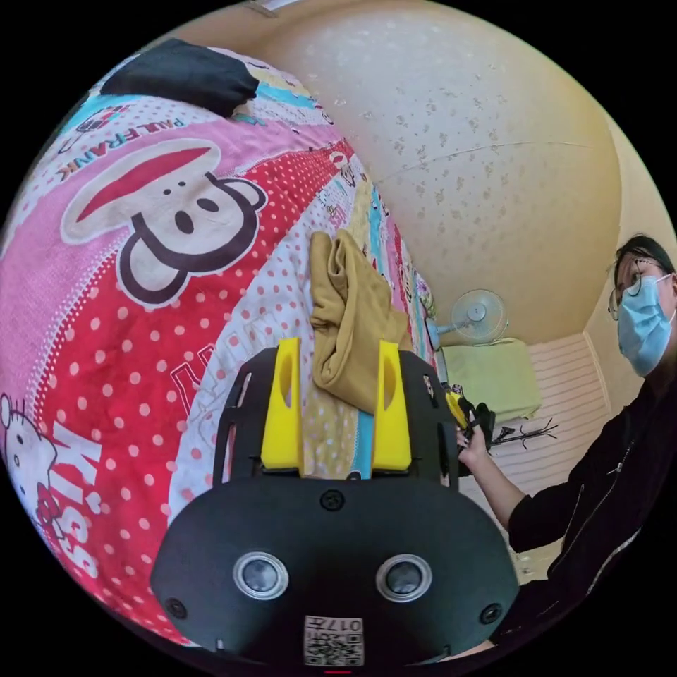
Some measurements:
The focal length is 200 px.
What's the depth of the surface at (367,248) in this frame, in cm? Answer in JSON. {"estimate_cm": 49.2}
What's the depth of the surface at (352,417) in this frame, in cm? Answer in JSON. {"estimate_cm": 29.0}
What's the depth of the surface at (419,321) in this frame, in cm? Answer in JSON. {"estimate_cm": 106.6}
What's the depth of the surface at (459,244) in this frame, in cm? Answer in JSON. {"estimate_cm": 114.4}
